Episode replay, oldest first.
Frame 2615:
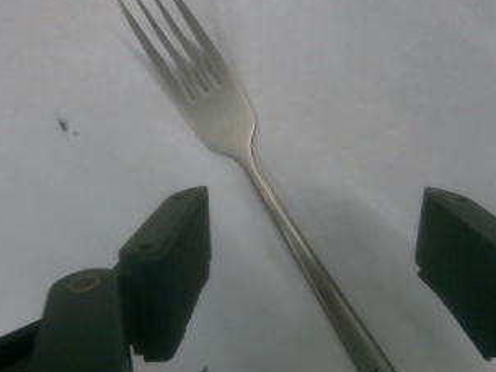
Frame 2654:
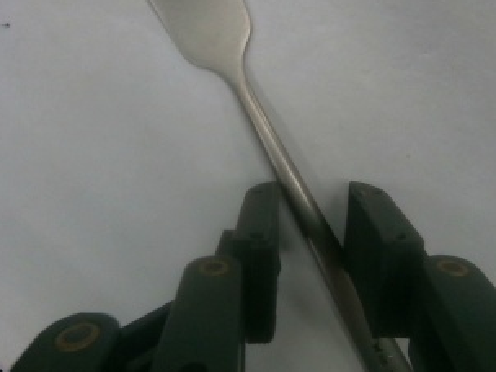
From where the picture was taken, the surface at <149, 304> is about 4.7 inches away.
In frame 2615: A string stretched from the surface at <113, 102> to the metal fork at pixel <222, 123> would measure 1.8 inches.
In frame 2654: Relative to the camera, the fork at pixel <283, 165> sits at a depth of 4.3 inches.
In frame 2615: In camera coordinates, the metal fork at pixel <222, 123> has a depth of 5.5 inches.
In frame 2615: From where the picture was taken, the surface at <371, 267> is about 5.2 inches away.
